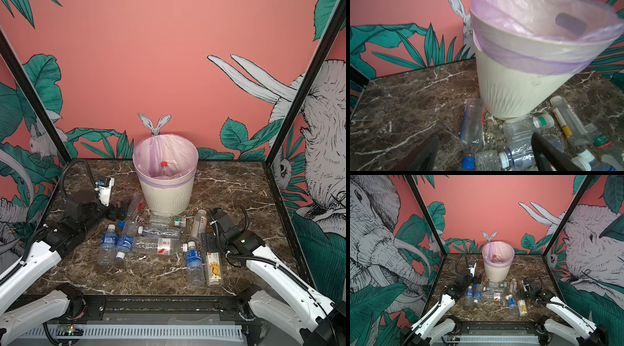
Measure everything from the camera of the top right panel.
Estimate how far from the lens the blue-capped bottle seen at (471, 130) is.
approximately 10.7 inches
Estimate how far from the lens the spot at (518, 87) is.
approximately 7.3 inches
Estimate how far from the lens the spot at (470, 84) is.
approximately 17.6 inches
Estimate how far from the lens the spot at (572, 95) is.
approximately 16.8 inches
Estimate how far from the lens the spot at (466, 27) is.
approximately 18.6 inches
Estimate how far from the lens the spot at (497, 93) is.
approximately 9.4 inches
